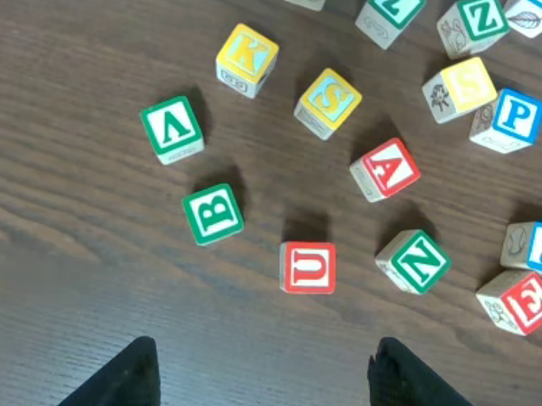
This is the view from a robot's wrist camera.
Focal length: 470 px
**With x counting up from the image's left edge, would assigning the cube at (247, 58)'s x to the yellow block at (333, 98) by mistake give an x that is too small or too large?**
Too small

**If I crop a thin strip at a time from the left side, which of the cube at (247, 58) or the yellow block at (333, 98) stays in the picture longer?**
The yellow block

